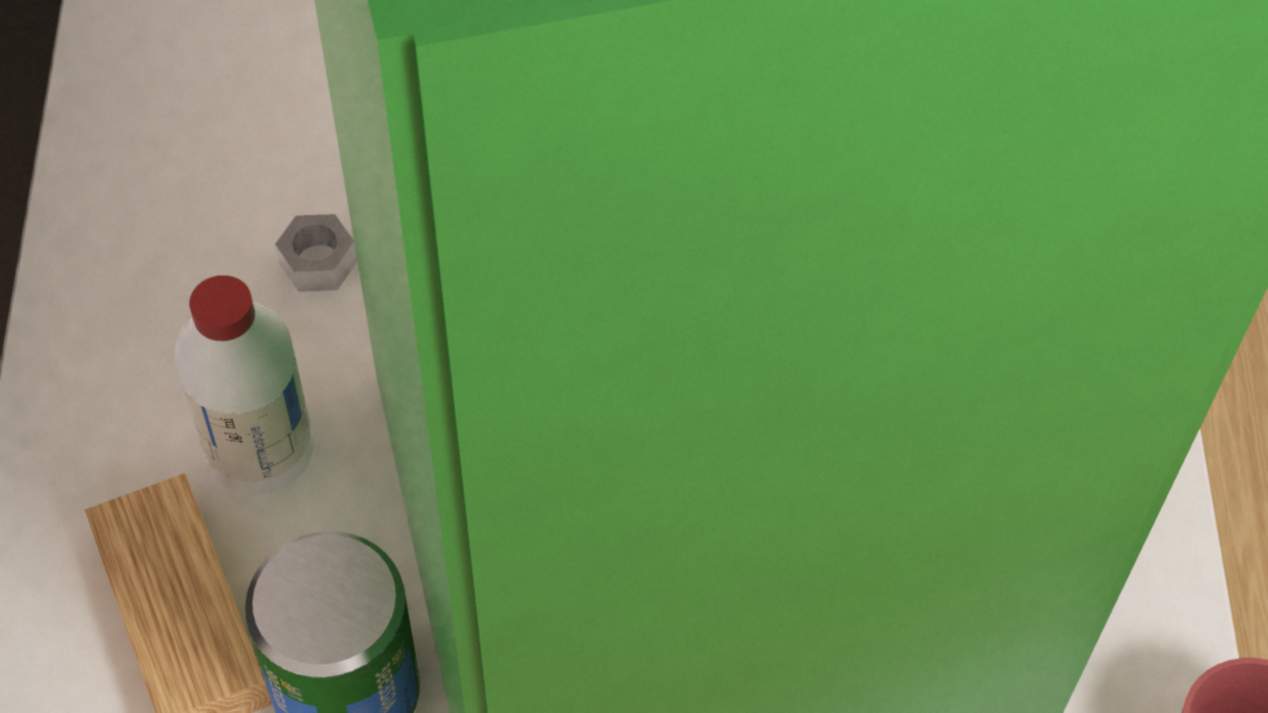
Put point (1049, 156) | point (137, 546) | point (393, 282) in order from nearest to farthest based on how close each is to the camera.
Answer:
1. point (1049, 156)
2. point (393, 282)
3. point (137, 546)

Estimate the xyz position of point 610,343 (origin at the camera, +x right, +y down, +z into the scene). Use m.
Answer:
(-0.007, -0.004, 0.638)

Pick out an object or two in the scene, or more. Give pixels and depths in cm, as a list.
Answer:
- can (333, 628): 99.6 cm
- nut (311, 236): 123.1 cm

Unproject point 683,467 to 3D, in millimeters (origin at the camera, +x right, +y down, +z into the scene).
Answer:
(16, 37, 716)

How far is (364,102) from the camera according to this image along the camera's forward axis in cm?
64.3

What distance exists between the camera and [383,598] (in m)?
1.004

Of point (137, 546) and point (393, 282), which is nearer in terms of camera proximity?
point (393, 282)

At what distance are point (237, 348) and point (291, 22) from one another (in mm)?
336

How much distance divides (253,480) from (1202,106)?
657mm

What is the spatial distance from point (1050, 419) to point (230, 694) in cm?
48.4

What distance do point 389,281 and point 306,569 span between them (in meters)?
0.319

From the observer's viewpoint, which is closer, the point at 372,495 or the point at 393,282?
the point at 393,282

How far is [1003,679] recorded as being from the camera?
96.1 centimetres

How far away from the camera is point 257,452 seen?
1.117 meters

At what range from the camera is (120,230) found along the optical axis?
1243mm

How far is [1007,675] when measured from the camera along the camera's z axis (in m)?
0.958

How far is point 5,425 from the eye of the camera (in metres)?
1.175

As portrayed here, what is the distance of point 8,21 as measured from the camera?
1411 millimetres
